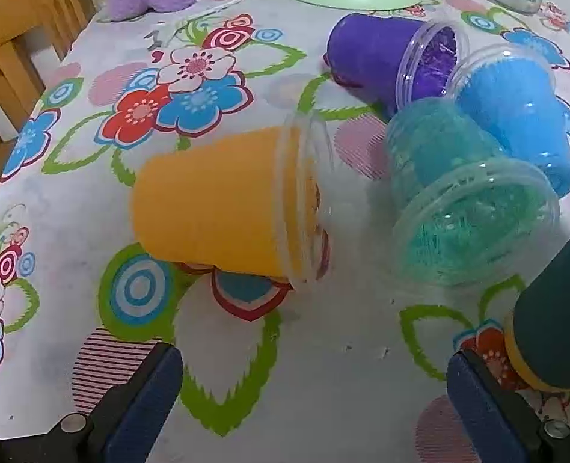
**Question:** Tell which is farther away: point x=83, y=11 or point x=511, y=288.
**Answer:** point x=83, y=11

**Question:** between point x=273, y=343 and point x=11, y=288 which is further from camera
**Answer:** point x=11, y=288

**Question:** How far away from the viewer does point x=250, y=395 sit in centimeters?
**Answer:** 15.2

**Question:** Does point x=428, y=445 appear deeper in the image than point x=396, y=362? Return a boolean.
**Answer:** False

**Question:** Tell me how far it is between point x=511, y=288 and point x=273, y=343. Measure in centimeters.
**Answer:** 12.6

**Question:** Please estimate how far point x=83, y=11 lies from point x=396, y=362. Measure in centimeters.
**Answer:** 55.9

